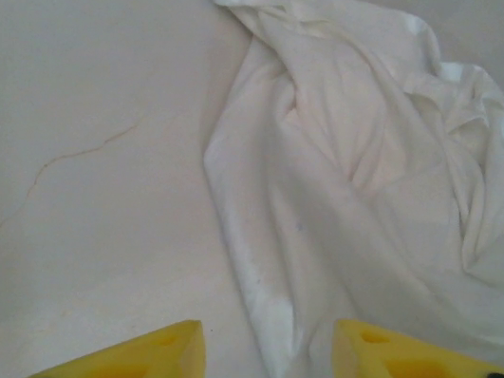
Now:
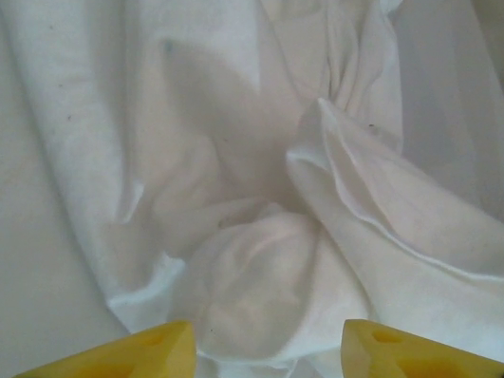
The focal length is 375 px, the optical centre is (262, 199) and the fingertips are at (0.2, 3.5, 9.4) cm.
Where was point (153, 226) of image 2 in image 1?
[310, 363]
